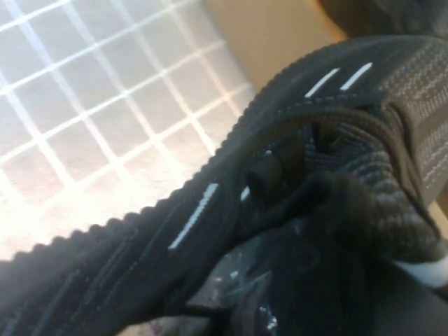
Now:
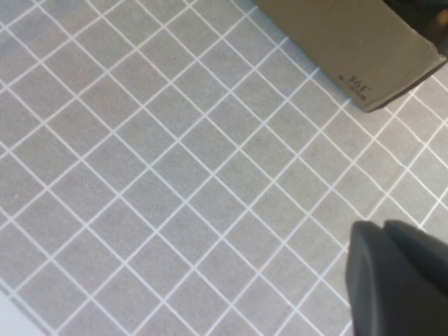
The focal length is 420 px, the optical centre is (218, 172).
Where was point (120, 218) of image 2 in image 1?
out of view
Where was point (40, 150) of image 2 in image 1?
out of view
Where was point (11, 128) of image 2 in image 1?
out of view
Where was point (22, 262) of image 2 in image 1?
out of view
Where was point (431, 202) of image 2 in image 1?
out of view
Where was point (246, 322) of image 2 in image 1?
out of view
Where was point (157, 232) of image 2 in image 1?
out of view
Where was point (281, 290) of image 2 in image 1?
out of view
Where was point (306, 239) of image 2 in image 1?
out of view
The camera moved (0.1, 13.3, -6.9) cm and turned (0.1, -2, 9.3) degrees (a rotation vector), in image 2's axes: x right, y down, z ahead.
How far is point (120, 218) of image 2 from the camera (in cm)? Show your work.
In image 1: out of view, so can't triangulate
Estimated depth ≈ 38.3 cm
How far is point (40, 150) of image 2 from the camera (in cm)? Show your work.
In image 1: out of view, so can't triangulate
Estimated depth ≈ 38.4 cm
